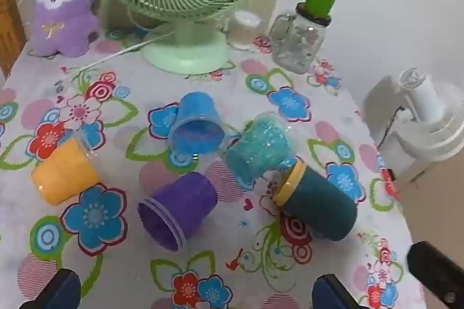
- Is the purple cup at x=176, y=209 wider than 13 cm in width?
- nope
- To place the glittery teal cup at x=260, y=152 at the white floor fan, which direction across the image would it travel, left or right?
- right
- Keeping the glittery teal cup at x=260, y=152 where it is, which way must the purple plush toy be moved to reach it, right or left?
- right
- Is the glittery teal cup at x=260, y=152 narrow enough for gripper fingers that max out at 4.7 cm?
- nope
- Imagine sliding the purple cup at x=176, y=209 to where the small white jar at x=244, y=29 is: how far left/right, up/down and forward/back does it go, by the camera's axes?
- 11.9 cm right, 34.4 cm up, 21.5 cm forward
